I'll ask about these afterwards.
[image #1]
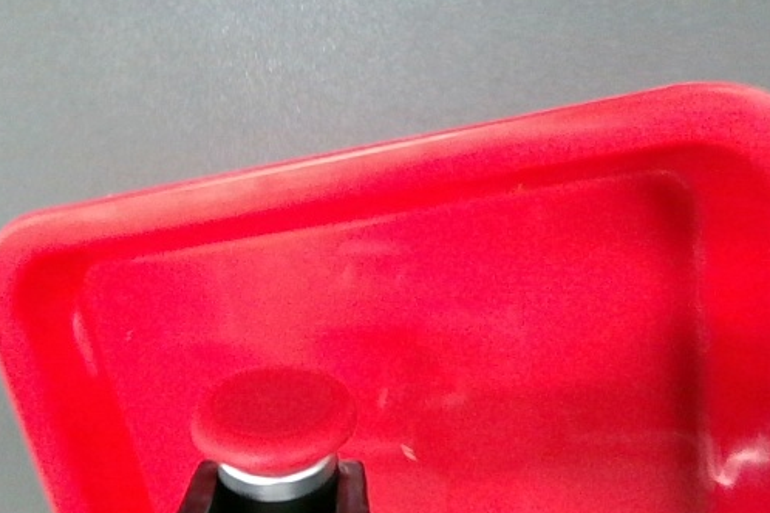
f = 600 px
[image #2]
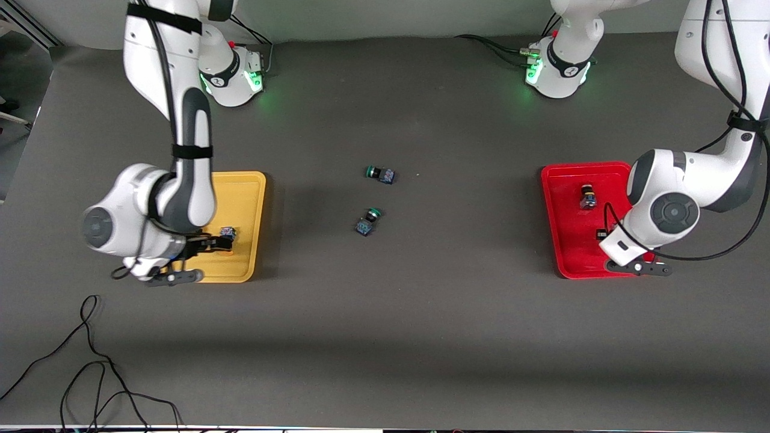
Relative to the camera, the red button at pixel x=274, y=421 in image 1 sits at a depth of 14 centimetres.
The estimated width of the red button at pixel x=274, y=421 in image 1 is 4 centimetres.
